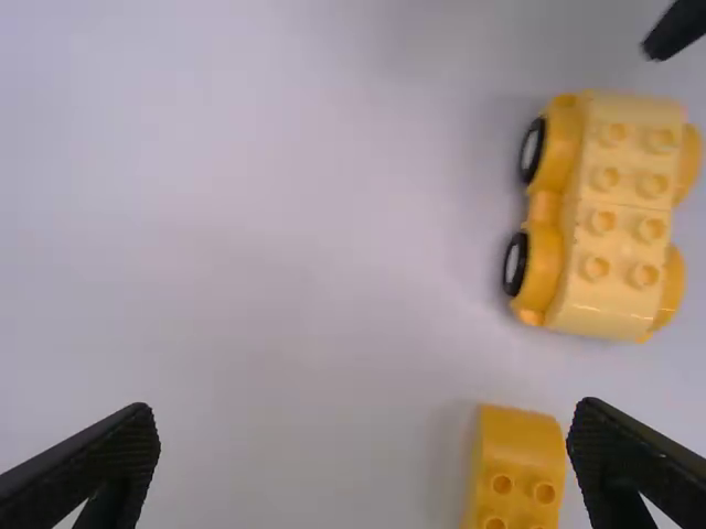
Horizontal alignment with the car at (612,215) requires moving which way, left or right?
right
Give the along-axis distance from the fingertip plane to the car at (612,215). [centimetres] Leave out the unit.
7
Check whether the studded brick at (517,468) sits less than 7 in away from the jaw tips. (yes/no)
Yes.
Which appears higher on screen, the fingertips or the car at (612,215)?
The car at (612,215).
